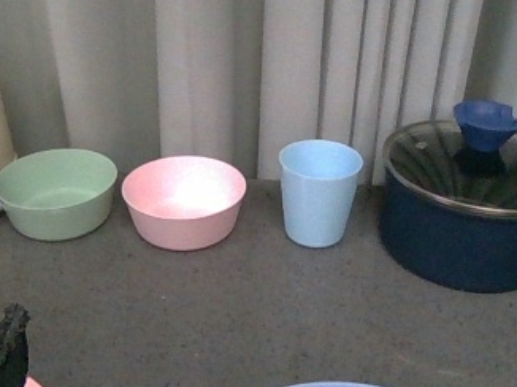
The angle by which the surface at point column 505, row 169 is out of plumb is 86°.
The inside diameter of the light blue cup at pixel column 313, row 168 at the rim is 7.3 cm.
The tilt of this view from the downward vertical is 59°.
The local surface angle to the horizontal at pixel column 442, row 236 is 85°.
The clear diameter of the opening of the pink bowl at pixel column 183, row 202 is 10.6 cm.
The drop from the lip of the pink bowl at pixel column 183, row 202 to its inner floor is 4.0 cm.
